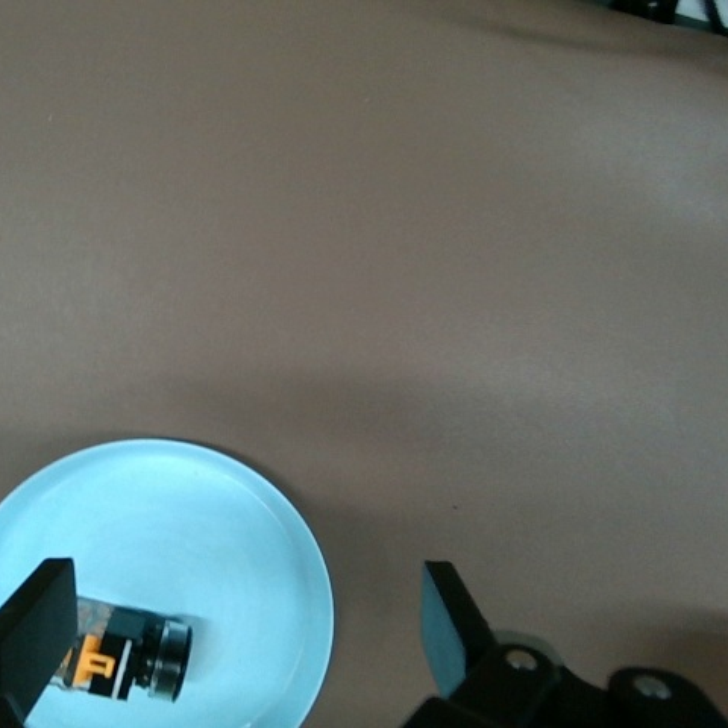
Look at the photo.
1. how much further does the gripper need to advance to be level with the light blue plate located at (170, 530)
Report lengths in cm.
13.5 cm
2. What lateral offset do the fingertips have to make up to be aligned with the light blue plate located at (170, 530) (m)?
Left 0.049 m
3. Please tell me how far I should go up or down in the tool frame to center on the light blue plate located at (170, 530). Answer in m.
Down 0.032 m
